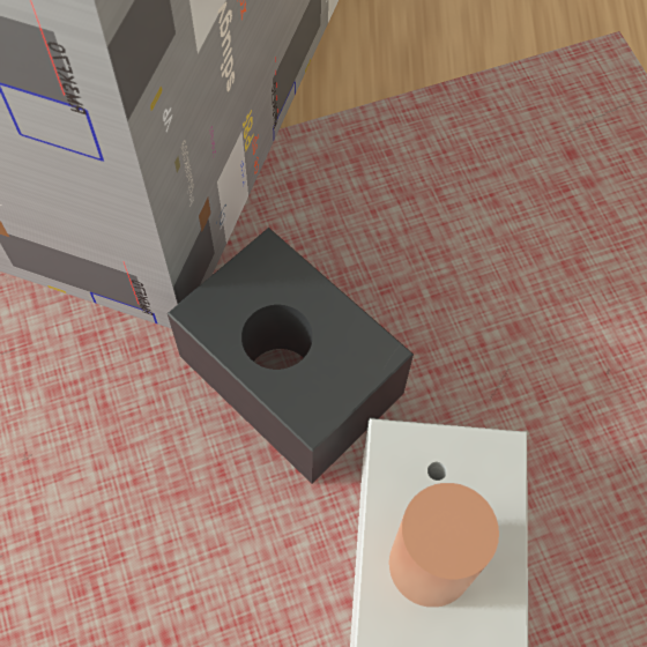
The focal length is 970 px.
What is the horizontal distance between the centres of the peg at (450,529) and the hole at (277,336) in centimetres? 8.0
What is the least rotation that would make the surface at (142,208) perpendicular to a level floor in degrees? 0
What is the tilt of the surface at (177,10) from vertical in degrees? 0
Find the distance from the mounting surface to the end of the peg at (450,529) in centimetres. 3.9
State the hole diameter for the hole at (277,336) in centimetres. 2.1
